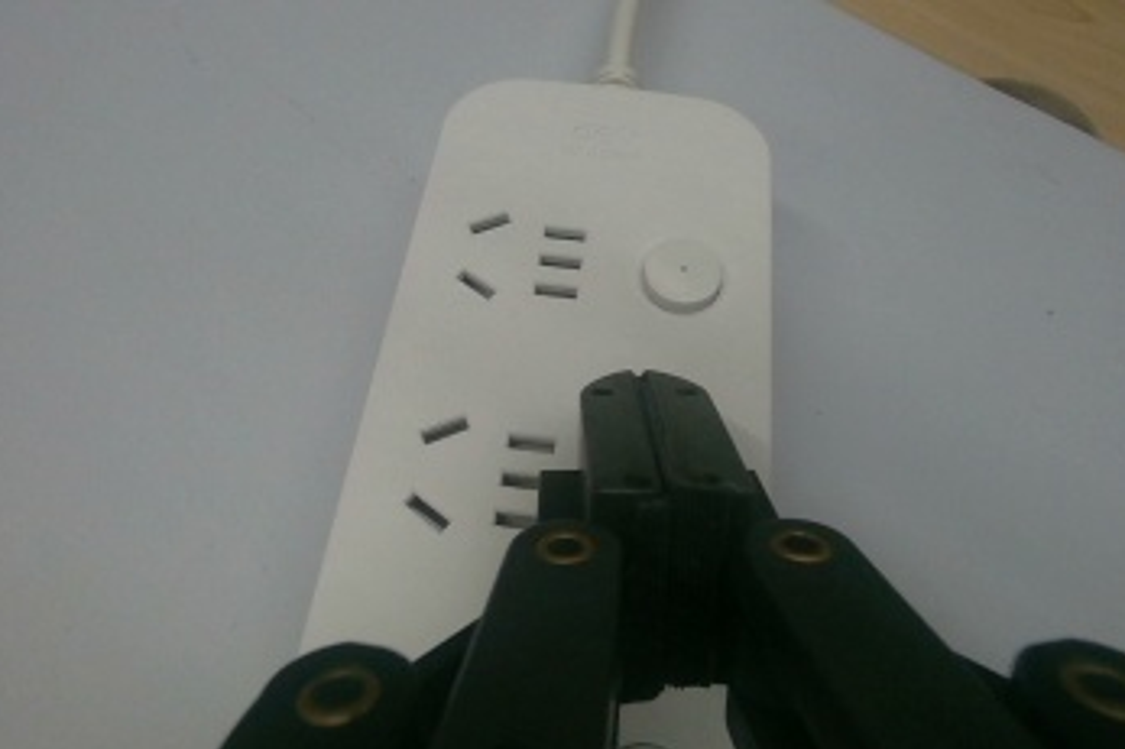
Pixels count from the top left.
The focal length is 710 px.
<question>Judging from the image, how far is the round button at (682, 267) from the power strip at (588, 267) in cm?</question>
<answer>1.7 centimetres.</answer>
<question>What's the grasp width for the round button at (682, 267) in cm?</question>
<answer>1.4 centimetres.</answer>
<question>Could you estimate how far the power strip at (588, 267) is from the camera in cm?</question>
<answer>12.8 centimetres.</answer>
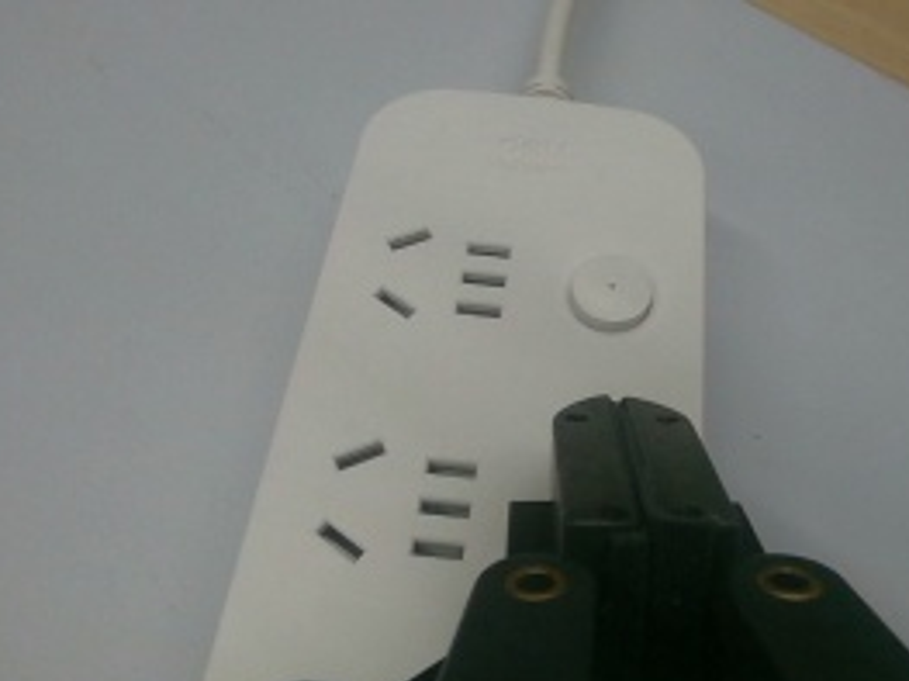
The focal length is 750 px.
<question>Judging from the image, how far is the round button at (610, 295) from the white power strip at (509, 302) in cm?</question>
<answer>1.7 centimetres.</answer>
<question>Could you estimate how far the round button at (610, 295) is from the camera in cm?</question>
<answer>12.9 centimetres.</answer>
